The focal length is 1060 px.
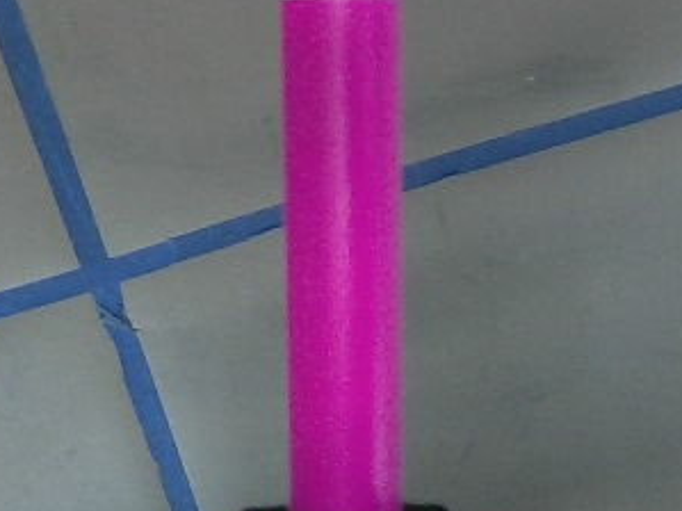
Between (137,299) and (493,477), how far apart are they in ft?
0.574

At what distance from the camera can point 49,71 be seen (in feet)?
1.032

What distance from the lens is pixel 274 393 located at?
398mm

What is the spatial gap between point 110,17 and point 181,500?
19.4 cm

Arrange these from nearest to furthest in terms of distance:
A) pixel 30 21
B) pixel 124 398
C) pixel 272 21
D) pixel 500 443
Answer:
1. pixel 30 21
2. pixel 272 21
3. pixel 124 398
4. pixel 500 443

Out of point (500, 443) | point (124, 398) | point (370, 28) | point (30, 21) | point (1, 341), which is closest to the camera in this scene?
point (370, 28)

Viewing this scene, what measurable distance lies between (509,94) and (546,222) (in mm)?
55

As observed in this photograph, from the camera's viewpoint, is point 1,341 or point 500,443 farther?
point 500,443

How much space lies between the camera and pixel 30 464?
0.384 m

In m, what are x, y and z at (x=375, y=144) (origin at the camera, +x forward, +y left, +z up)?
(0.131, -0.004, 0.014)

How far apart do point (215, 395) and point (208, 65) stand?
12.8 centimetres

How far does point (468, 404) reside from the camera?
425 millimetres

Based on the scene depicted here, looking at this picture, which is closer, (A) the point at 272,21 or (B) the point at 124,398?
(A) the point at 272,21

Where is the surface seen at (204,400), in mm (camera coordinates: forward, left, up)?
(391, 50, -53)

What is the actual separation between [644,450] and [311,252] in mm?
364

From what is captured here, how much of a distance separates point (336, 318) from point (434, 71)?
8.94 inches

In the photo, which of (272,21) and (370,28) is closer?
(370,28)

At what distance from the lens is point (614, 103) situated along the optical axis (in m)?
0.374

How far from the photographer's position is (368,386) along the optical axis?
0.138 meters

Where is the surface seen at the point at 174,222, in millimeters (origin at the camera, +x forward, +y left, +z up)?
(351, 56, 11)

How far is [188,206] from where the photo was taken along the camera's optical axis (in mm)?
350

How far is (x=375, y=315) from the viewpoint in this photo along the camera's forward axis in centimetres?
13.6

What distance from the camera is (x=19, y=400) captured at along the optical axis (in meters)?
0.369
